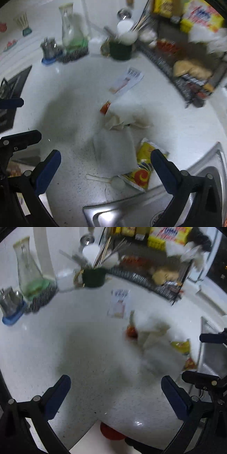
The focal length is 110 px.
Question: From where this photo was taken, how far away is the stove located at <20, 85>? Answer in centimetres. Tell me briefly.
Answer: I'd say 33.6 cm.

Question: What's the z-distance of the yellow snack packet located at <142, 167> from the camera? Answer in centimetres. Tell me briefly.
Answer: Depth: 16.9 cm.

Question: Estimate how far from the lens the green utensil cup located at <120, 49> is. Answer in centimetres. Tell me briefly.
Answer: 30.6 cm from the camera.

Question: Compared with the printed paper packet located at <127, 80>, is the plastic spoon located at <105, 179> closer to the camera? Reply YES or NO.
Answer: YES

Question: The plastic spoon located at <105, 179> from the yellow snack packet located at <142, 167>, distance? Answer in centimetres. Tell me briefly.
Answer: 7.1 cm

